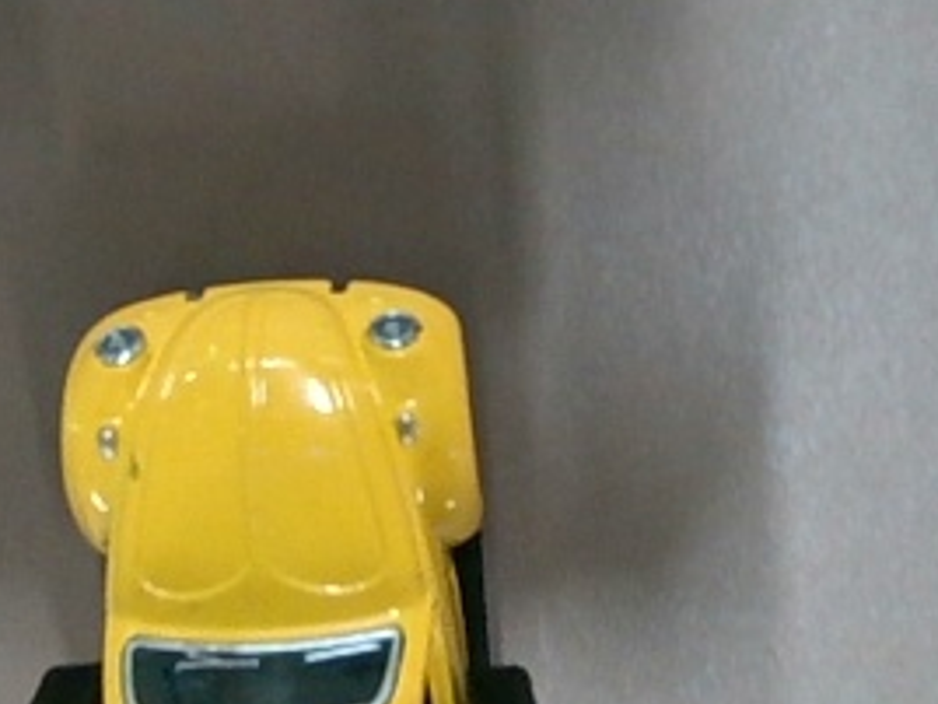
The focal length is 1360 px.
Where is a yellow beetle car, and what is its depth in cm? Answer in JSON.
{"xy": [267, 439], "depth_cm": 13.8}
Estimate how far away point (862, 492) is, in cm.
16.2
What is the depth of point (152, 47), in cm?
16.1
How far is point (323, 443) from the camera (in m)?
0.138
